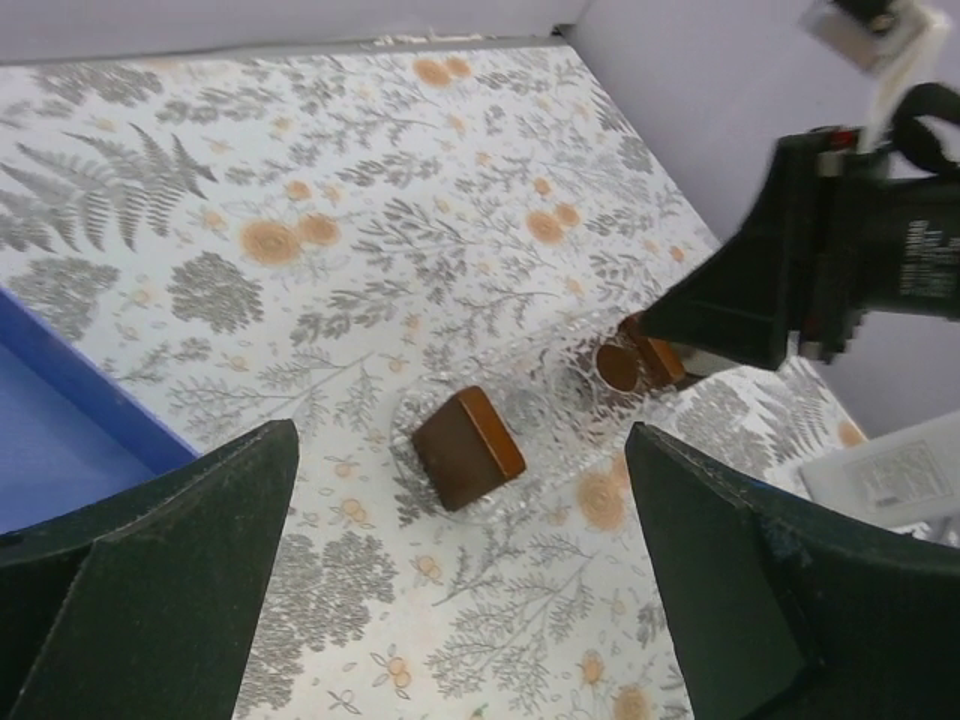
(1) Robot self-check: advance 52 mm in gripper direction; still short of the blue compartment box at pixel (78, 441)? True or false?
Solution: true
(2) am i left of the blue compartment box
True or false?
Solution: false
